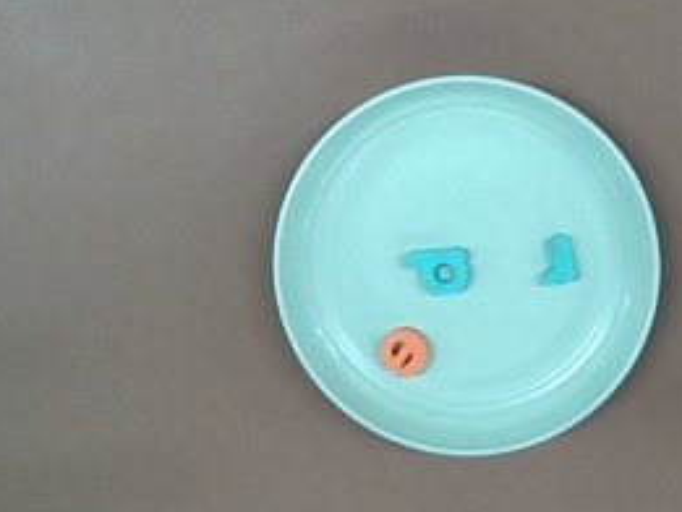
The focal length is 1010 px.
How far from the camera would you say the green plate @ column 471, row 137 is? [cm] Just the number.
Answer:
52.1
Camera-to-point column 64, row 118 range? [cm] Just the number.
Answer:
56.6
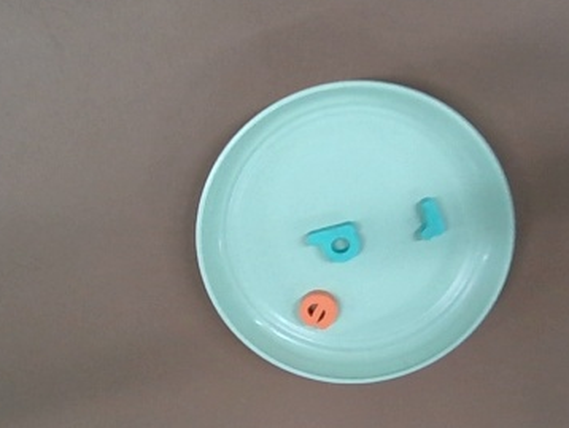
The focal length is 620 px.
How far from the camera would you say the plate @ column 242, row 145 is? [cm] Just the number.
Answer:
37.3
Camera-to-point column 189, row 190 range? [cm] Just the number.
Answer:
40.4
